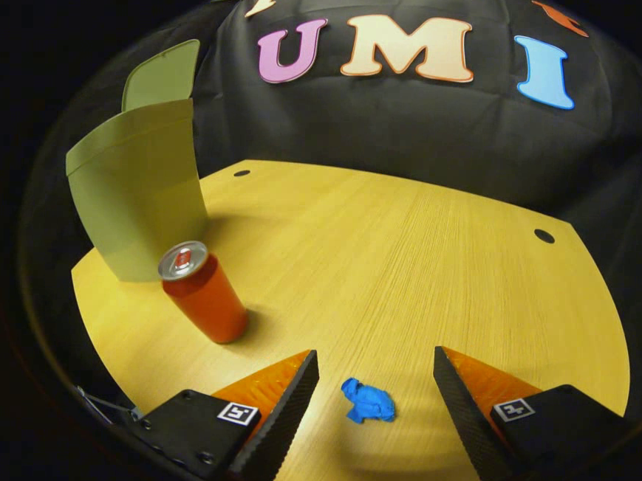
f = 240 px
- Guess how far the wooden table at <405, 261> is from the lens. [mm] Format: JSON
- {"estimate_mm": 270}
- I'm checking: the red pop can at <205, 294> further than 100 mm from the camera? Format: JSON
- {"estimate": true}
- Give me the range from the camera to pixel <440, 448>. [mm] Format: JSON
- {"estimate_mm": 91}
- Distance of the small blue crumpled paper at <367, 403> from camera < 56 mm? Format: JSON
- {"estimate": false}
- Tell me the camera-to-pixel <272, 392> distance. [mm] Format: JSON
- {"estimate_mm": 89}
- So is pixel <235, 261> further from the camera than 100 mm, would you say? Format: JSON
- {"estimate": true}
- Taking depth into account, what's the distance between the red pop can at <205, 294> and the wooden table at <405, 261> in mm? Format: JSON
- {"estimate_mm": 216}
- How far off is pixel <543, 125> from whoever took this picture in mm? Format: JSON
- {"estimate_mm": 300}
